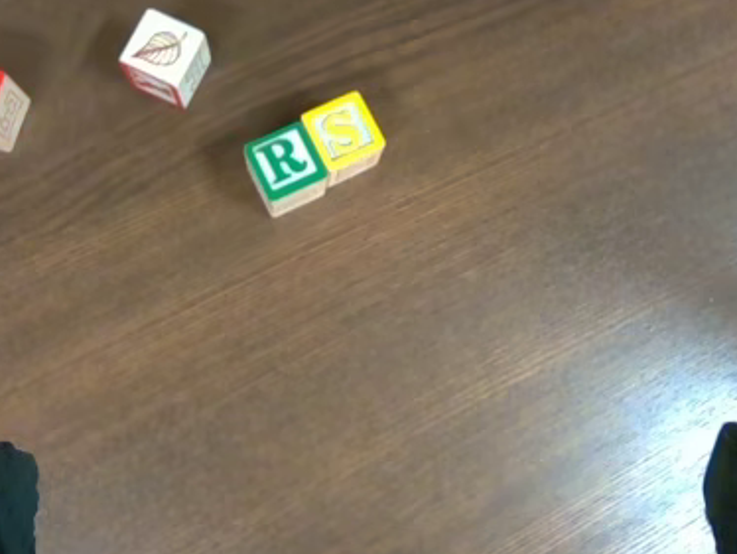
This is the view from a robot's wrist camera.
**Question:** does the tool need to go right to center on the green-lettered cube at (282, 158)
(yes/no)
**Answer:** No

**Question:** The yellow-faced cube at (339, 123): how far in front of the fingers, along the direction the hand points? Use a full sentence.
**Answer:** The remaining forward travel before the fingers are even with the yellow-faced cube at (339, 123) is 22.3 cm.

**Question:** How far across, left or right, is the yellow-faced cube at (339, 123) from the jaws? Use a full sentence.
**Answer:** With respect to the gripper tips, the lateral displacement of the yellow-faced cube at (339, 123) is 0.5 cm to the left.

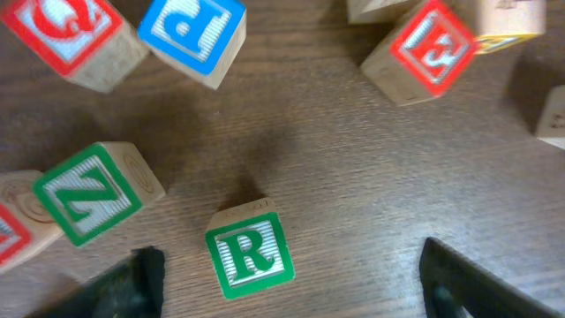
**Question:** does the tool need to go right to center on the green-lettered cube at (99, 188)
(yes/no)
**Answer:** No

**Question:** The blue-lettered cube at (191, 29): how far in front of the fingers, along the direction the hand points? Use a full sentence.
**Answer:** The remaining forward travel before the fingers are even with the blue-lettered cube at (191, 29) is 4.7 cm.

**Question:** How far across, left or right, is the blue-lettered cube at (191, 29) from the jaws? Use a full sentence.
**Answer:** With respect to the gripper tips, the lateral displacement of the blue-lettered cube at (191, 29) is 3.4 cm to the left.

